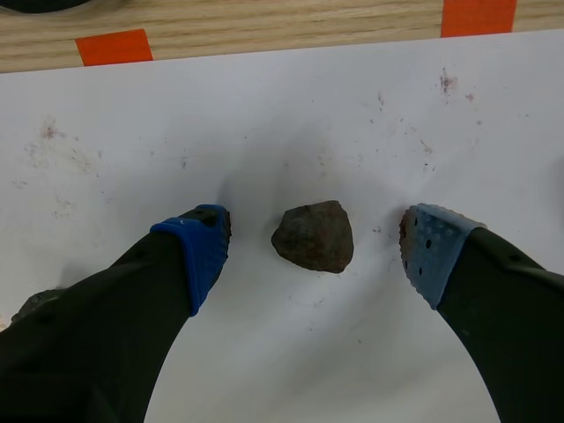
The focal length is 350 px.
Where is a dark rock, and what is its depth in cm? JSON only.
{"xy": [312, 237], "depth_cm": 9.8}
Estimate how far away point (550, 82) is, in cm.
10.2
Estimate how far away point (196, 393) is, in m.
0.15
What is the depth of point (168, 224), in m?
0.10
